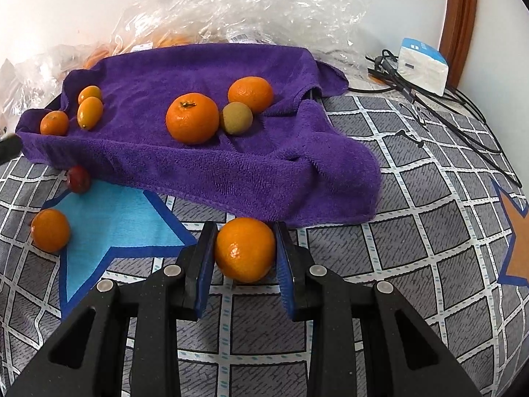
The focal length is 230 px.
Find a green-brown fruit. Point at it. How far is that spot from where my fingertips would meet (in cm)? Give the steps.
Where the fingertips would meet: at (247, 232), depth ≈ 12.9 cm
Green-brown fruit: at (237, 118), depth ≈ 16.9 cm
Forward = object depth - fingertip depth = 16.9 - 12.9 = 4.0 cm
Right of the fingertips ≈ -0.7 cm
Down from the fingertips ≈ -7.7 cm
Total distance = sqrt(forward^2 + right^2 + down^2) = sqrt(4.0^2 + (-0.7)^2 + (-7.7)^2) = 8.7 cm
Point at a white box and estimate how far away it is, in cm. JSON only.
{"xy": [421, 67], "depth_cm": 24.0}
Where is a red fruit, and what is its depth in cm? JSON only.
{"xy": [78, 179], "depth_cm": 14.7}
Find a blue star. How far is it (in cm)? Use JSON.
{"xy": [120, 214], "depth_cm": 14.1}
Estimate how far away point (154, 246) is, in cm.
12.6
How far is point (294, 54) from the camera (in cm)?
24.0
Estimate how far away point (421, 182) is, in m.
0.137
